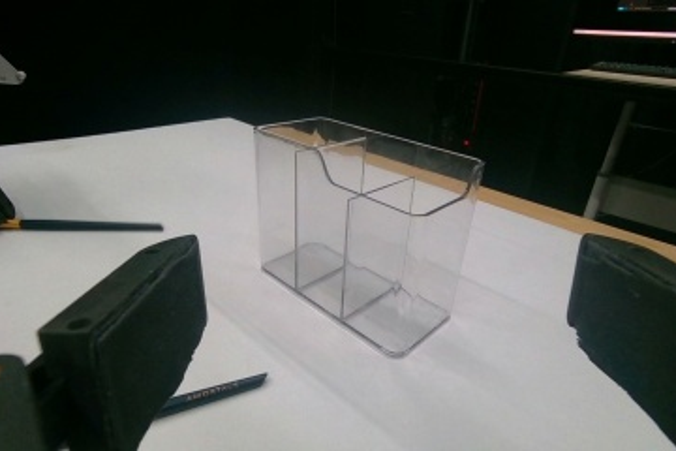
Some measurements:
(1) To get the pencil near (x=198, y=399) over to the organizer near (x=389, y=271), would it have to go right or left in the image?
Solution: right
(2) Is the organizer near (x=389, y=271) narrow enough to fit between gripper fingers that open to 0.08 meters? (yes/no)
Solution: no
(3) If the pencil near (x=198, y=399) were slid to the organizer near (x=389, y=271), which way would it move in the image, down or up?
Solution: up
